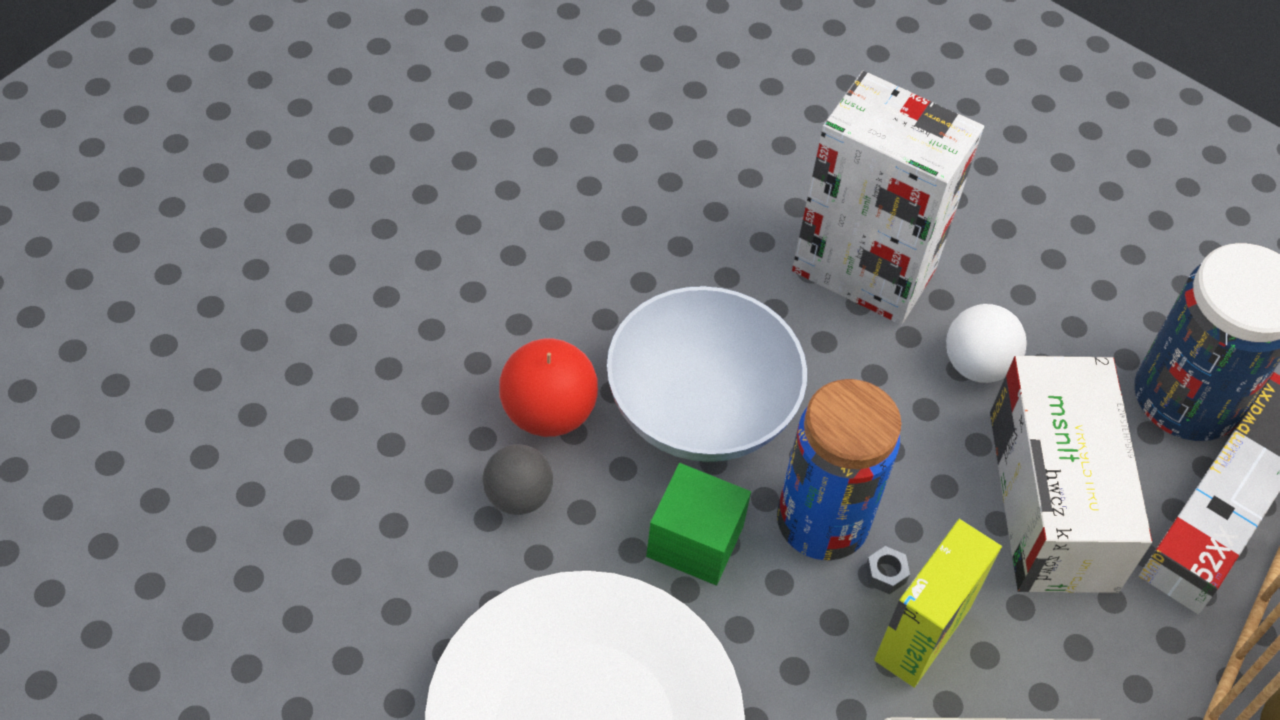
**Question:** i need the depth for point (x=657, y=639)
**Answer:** Around 1077mm.

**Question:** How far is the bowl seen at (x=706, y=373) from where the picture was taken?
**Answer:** Around 1203mm.

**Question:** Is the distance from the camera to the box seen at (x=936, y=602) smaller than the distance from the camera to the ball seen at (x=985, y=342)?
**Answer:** Yes.

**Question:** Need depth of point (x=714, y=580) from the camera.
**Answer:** Around 1109mm.

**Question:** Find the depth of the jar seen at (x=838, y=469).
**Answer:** Around 1029mm.

